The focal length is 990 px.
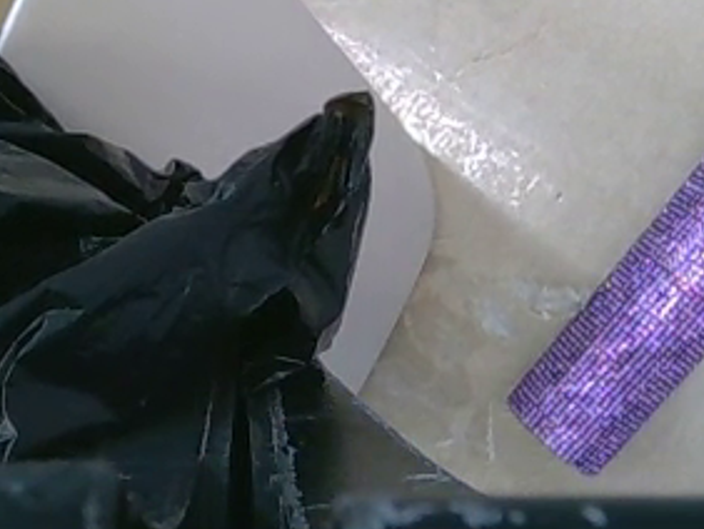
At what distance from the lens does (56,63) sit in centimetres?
13.4

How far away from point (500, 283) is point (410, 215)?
4.5 centimetres

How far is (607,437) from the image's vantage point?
0.320m

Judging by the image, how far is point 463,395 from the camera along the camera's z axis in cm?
36.3

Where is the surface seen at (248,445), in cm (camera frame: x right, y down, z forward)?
(-0.9, 1.6, 8.7)

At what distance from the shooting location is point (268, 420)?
0.304 ft

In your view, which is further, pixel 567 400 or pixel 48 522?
pixel 567 400

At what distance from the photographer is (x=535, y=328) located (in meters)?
0.358

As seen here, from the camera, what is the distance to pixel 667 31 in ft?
1.171

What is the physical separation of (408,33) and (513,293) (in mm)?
111

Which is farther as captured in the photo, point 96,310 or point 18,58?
point 18,58

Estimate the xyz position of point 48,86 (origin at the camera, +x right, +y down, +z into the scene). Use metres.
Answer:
(-0.043, -0.025, 0.134)

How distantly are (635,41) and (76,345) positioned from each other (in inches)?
12.09

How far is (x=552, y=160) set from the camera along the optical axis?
36.4cm

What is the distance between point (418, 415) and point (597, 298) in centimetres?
8.2

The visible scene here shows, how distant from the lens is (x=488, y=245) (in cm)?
36.8

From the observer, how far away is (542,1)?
14.68 inches

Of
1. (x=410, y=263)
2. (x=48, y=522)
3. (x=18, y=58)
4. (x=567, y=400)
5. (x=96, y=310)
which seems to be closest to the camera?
(x=48, y=522)

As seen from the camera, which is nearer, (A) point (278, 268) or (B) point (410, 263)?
(A) point (278, 268)

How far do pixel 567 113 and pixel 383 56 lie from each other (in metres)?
0.076

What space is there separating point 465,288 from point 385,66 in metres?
0.094

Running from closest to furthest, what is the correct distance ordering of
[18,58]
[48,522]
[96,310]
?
[48,522], [96,310], [18,58]

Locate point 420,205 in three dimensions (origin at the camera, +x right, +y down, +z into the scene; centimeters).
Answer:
(2.4, -2.1, 35.4)
